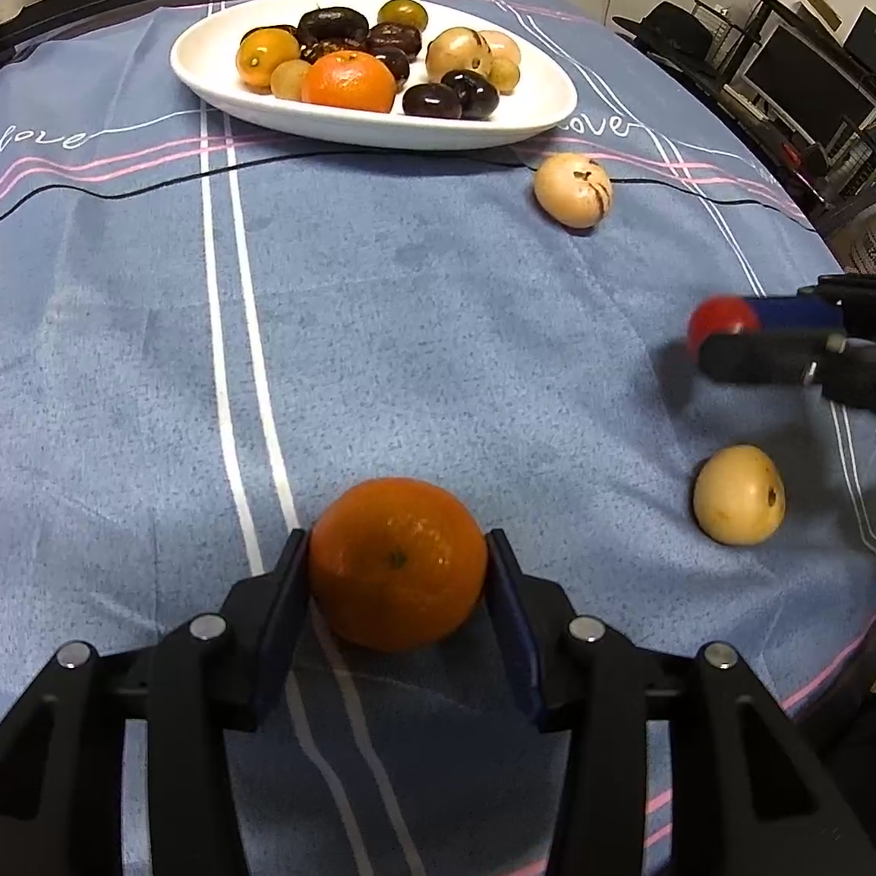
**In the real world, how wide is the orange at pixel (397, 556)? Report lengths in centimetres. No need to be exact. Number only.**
4

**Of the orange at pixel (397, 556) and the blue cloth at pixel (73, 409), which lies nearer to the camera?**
orange

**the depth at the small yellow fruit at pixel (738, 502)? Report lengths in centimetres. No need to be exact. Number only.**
12

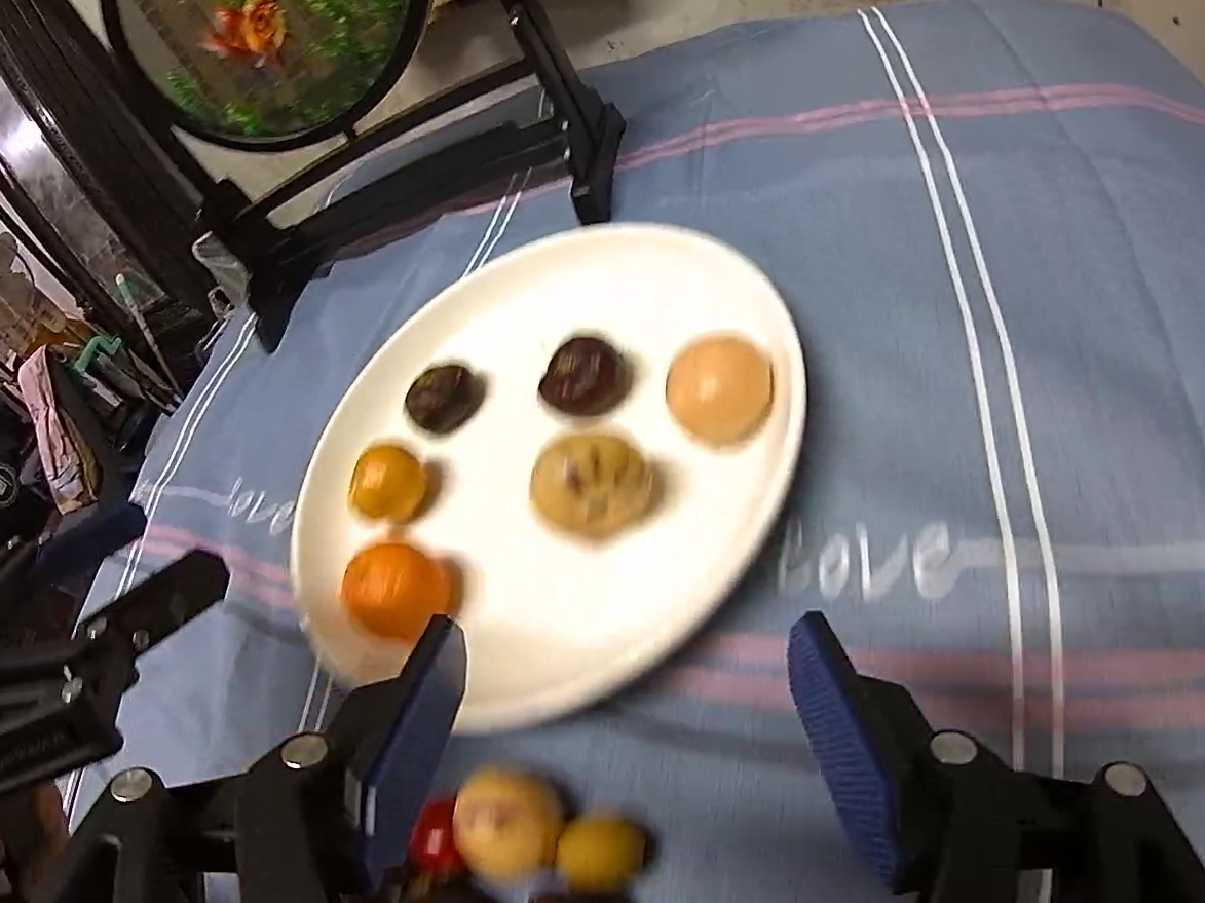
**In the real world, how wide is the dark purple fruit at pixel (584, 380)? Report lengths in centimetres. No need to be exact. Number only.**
4

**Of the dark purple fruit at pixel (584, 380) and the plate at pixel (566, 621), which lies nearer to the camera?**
plate

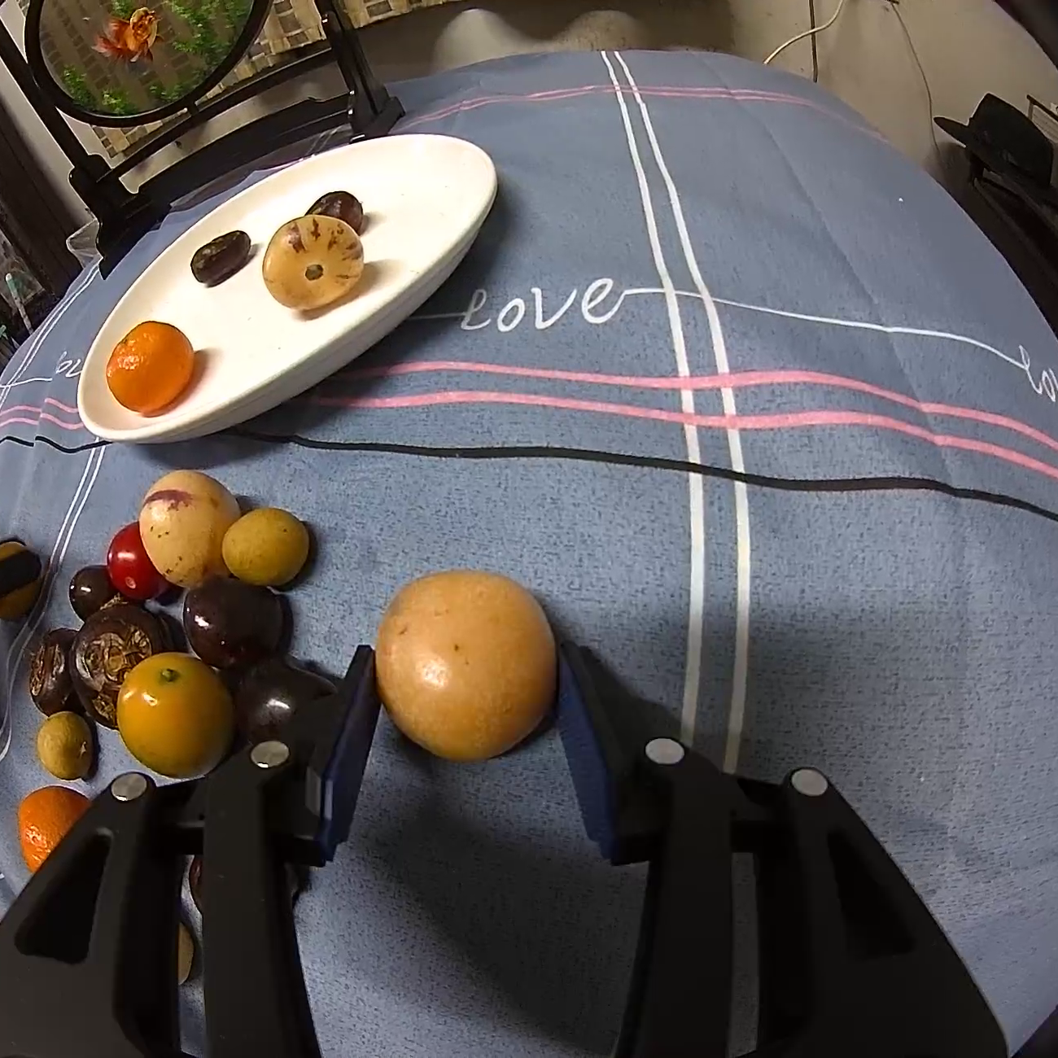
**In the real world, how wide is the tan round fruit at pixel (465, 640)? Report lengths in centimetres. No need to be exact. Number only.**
4

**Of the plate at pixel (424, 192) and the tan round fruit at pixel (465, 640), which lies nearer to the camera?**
tan round fruit

